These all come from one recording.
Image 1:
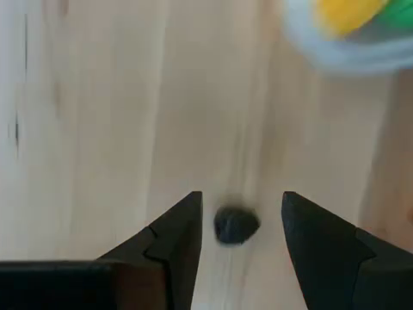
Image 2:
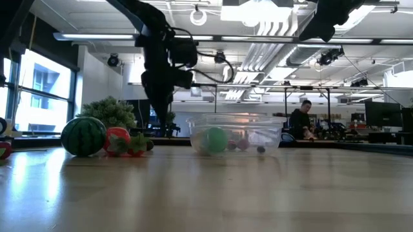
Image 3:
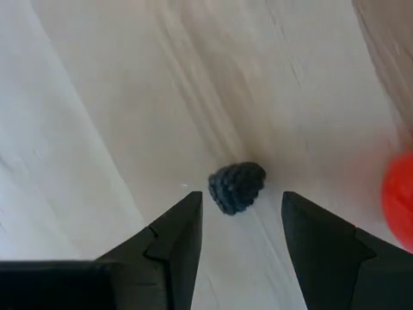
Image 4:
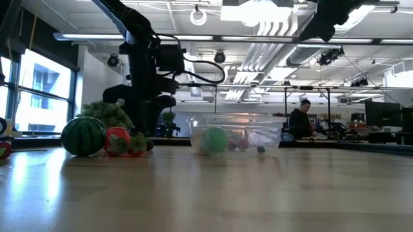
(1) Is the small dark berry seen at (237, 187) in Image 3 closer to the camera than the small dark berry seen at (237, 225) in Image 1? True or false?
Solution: true
